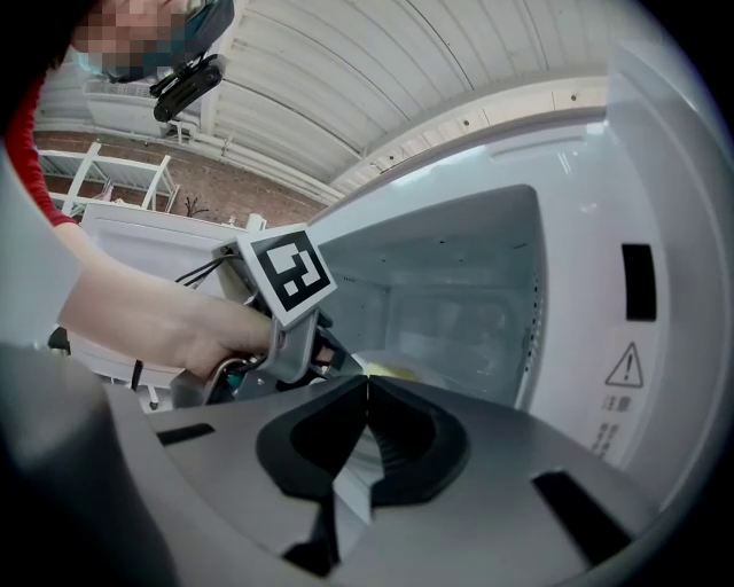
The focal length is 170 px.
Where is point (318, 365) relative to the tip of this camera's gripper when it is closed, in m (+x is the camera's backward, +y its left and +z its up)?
(-0.042, 0.038, -0.016)

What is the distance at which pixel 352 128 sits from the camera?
57.23 inches

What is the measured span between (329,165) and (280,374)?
2700 mm

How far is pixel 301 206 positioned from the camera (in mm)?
2285

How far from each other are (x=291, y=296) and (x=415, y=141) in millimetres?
2210

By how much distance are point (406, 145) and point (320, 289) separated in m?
2.219

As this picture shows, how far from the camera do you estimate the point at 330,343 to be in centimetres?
15.3

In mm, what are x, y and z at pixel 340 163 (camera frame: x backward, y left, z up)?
(-2028, 365, 1723)

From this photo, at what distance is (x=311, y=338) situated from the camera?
0.119 metres

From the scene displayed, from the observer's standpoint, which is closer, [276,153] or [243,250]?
[243,250]

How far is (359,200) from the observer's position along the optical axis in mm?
98

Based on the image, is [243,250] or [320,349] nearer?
[243,250]

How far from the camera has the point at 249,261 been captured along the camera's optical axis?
91mm

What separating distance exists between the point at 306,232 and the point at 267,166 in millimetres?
2398

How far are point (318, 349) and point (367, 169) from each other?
8.382ft

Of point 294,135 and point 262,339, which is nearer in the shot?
point 262,339

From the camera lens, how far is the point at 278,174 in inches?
70.26

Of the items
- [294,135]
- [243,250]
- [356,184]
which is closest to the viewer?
[243,250]

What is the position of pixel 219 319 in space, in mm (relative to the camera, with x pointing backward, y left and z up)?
(-92, 97, -19)

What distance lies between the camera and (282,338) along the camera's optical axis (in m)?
0.103

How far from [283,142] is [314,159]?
0.470 meters

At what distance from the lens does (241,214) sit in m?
1.764

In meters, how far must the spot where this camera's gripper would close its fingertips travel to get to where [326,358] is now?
0.057

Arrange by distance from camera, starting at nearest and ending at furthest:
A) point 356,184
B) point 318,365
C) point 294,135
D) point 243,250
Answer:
point 243,250, point 318,365, point 294,135, point 356,184

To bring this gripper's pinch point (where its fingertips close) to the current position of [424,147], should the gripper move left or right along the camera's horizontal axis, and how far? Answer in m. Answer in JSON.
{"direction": "right", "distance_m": 0.656}

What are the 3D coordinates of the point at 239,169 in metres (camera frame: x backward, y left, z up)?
(-1.641, 1.639, 1.553)
